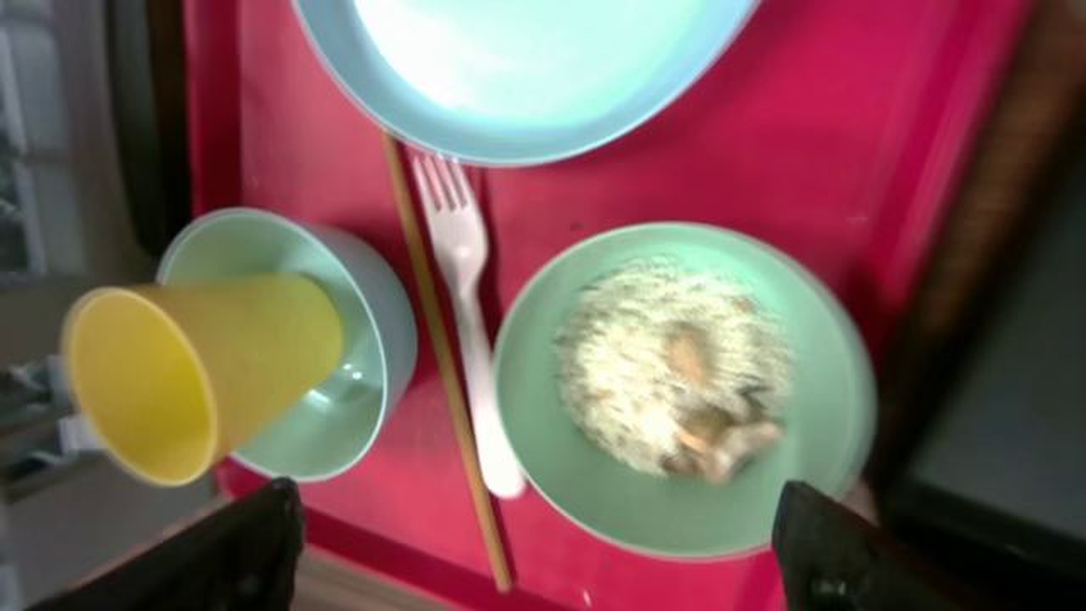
Would someone who claims the yellow cup at pixel column 216, row 387 lies right of the image centre be mistaken?
Yes
Scanning the photo from right to left, which object comes up first: the yellow cup at pixel column 216, row 387 or the wooden chopstick at pixel column 425, row 279?
The wooden chopstick
Tearing strips off a print of this image starting at its bottom, which of the wooden chopstick at pixel column 425, row 279 or the yellow cup at pixel column 216, row 387 is torn away first?
The yellow cup
